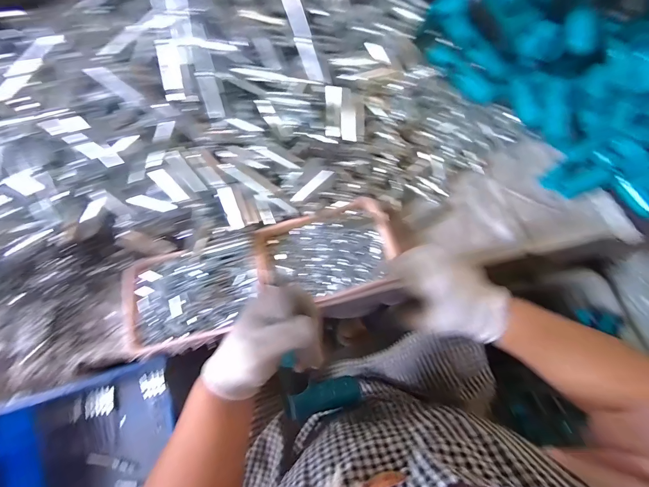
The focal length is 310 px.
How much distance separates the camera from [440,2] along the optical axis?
495mm

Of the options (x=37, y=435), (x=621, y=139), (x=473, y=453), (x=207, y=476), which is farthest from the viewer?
(x=37, y=435)

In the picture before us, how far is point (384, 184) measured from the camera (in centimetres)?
52.5

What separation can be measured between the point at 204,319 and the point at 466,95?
1.829 feet

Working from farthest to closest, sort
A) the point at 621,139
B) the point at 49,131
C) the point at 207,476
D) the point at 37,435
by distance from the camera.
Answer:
the point at 37,435 > the point at 621,139 > the point at 49,131 > the point at 207,476

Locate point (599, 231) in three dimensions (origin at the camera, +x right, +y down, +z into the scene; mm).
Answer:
(440, -19, 495)

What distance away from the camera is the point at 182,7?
0.408 meters

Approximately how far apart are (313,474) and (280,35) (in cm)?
54.9

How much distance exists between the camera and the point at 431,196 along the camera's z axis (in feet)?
1.728

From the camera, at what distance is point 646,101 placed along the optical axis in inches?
19.68

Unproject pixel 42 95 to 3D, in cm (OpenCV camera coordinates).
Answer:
(-38.7, -20.3, 42.5)

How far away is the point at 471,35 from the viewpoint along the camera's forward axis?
0.505 meters

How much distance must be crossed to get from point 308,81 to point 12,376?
0.625 meters

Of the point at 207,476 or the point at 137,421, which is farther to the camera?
the point at 137,421

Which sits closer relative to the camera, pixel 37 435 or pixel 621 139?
pixel 621 139

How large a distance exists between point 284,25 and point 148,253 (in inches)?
15.55

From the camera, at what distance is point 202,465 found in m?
0.299

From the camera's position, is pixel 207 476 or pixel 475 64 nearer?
pixel 207 476

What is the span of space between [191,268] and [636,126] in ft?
2.455

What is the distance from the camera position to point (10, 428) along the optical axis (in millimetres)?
657

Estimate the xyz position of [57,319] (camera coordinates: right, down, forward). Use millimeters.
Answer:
(-416, 119, 482)

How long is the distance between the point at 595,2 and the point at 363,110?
16.14 inches

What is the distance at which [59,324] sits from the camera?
1.597 ft
